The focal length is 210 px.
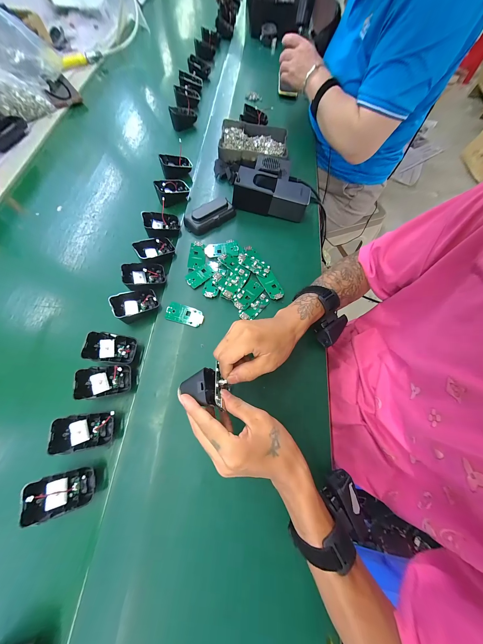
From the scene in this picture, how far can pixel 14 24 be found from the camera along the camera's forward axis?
1.505 ft

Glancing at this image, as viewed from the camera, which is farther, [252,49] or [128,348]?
[252,49]

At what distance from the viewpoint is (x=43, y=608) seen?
0.24 m

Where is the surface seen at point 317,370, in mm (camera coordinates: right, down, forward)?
(131, 83, 359)

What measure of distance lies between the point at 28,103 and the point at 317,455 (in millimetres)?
1031

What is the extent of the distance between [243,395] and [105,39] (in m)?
1.44

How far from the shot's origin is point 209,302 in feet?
1.23

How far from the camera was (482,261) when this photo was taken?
20.7 centimetres

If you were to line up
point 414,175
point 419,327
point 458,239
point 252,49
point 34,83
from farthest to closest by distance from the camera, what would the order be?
point 414,175 → point 252,49 → point 34,83 → point 419,327 → point 458,239

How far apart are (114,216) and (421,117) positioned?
0.76 meters

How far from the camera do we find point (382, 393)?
34.8 centimetres

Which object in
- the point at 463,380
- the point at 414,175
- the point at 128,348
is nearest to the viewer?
the point at 463,380

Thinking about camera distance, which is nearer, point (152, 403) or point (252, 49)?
point (152, 403)

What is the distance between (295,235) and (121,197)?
0.40 meters

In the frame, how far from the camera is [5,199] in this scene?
51.8cm

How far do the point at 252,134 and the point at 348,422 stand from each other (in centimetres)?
68.8

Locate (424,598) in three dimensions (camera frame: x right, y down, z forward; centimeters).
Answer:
(18.7, 28.3, 21.3)

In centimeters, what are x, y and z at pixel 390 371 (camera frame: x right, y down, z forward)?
(24.9, 8.3, 35.0)

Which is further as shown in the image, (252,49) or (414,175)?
(414,175)

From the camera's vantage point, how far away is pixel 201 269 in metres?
0.39

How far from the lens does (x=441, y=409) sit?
0.23m

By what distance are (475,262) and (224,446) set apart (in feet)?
1.04

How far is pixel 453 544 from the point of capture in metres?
0.20
